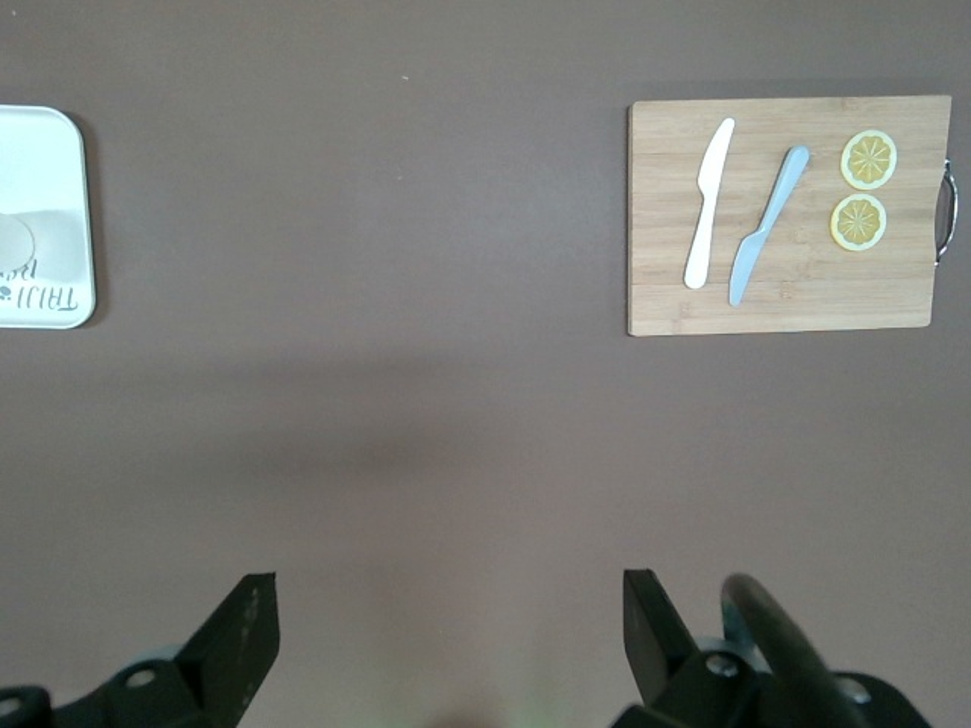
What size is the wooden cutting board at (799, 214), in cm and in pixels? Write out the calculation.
Real span ≈ 33.0 cm
Edges: (630, 218), (935, 212)
Span in the image = √((935 - 630)² + (218 - 212)²) = 305 px
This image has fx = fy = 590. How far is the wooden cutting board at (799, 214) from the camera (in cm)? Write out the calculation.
Depth = focal length · real span / span in the image = 590 · 33.0 / 305 = 63.8 cm
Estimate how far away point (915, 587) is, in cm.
69.7
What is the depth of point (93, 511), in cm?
65.1
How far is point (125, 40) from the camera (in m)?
0.58
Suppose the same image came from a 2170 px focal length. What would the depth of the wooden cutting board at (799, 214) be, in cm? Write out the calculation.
Depth = focal length · real span / span in the image = 2170 · 33.0 / 305 = 234.8 cm
